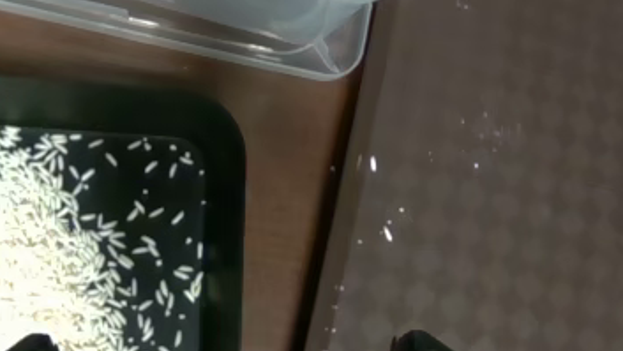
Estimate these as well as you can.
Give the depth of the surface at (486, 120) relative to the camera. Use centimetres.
Approximately 30 centimetres
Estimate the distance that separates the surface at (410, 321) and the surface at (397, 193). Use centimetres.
Approximately 6 centimetres
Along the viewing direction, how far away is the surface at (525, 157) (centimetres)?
Approximately 30 centimetres
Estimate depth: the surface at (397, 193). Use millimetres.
Approximately 279 millimetres
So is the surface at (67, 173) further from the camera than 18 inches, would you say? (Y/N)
N
